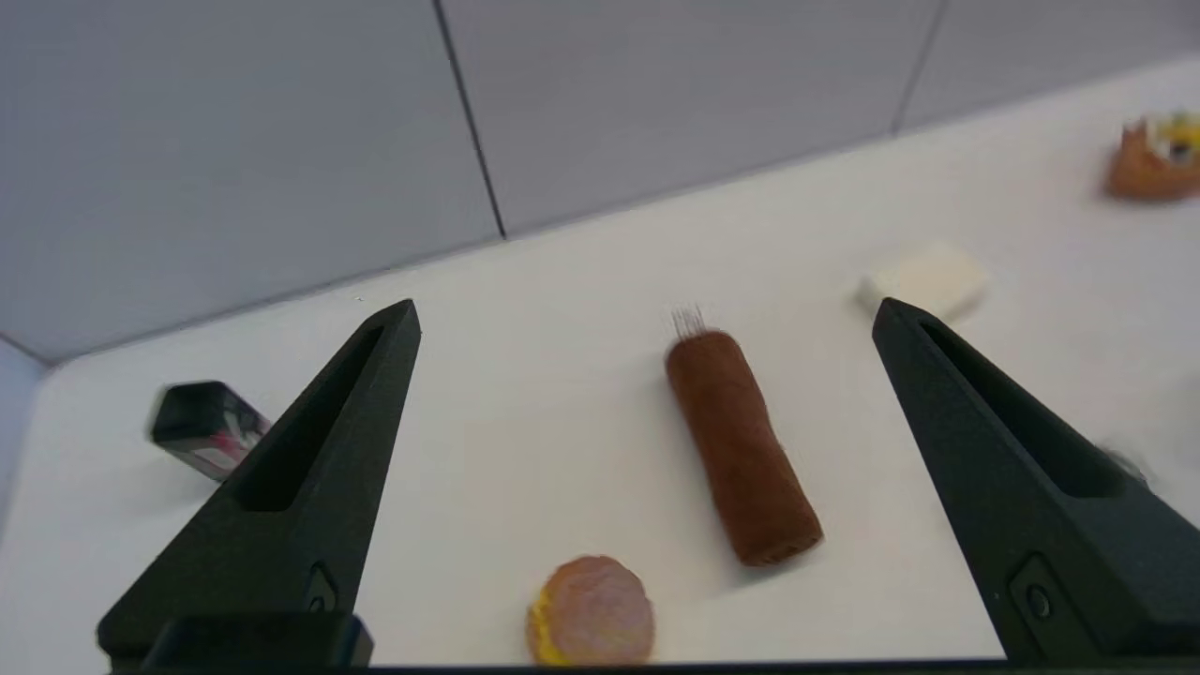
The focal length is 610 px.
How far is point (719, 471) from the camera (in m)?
0.395
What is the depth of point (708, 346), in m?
0.439
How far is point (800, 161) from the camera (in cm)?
59.7
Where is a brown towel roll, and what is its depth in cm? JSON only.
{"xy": [769, 517], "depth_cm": 36.2}
